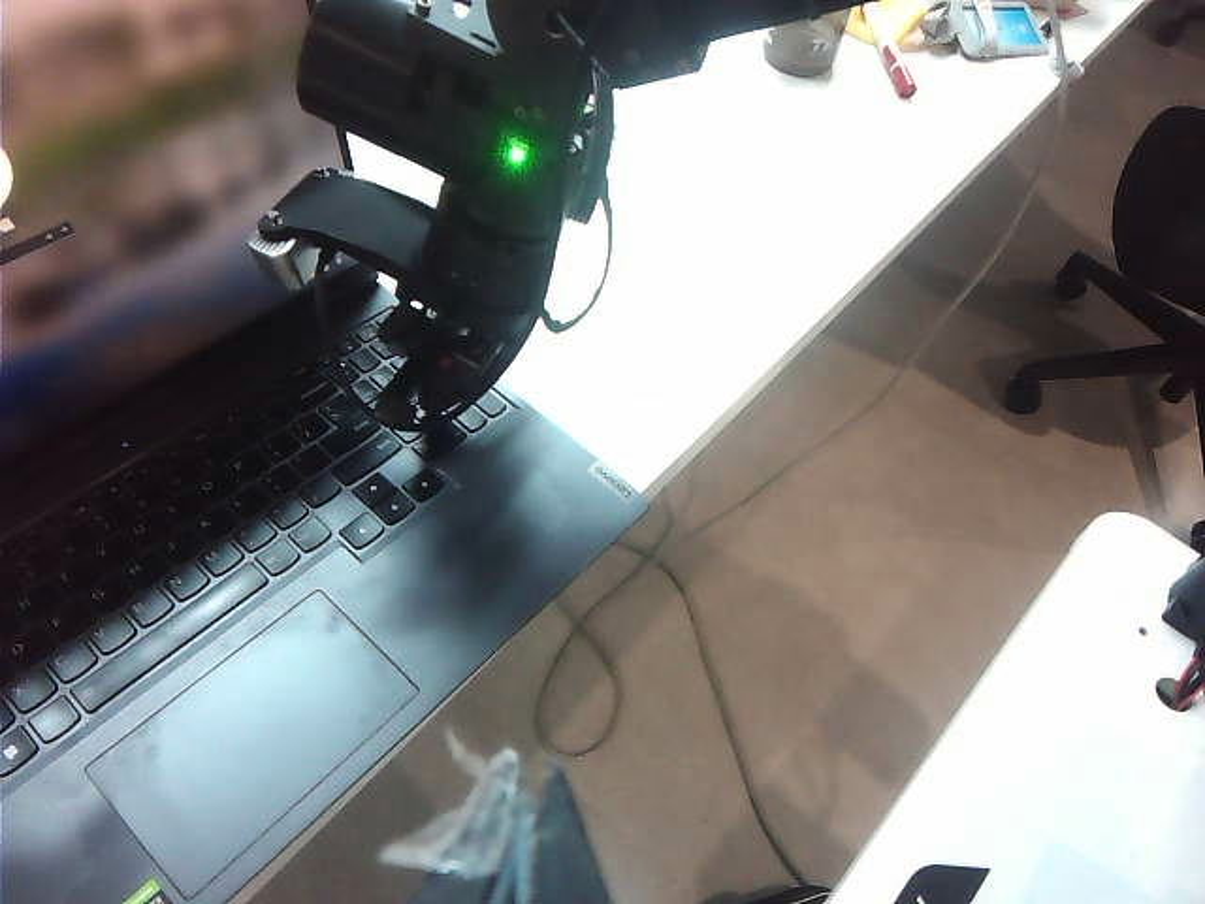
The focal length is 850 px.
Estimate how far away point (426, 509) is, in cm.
45.6
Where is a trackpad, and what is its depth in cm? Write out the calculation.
Position in the image: (223, 761)
Edges: (201, 681), (304, 796)
Size in pixels = √((304 - 201)² + (796 - 681)²) = 154 px
Actual size ≈ 7.2 cm
Depth = focal length · actual size / size in pixels = 850 · 7.2 / 154 = 39.7 cm
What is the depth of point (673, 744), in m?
1.171
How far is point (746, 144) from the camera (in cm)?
73.1
